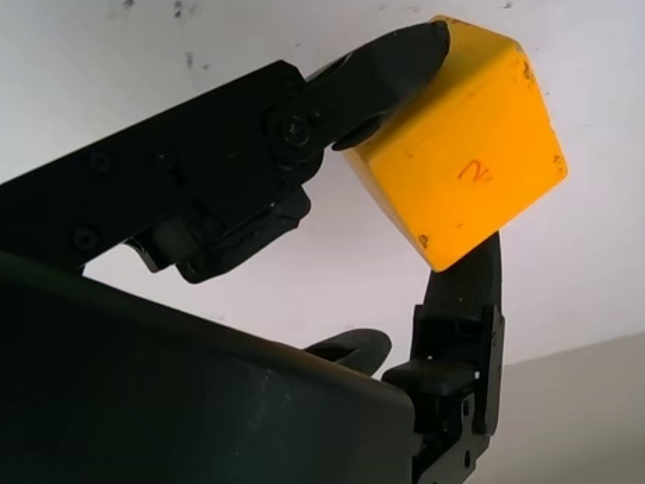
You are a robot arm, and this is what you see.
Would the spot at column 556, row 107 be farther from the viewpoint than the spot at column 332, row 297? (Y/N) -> N
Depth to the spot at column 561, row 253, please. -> Roughly 459 mm from the viewpoint.
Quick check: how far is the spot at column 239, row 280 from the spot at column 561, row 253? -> Somewhere around 272 mm.
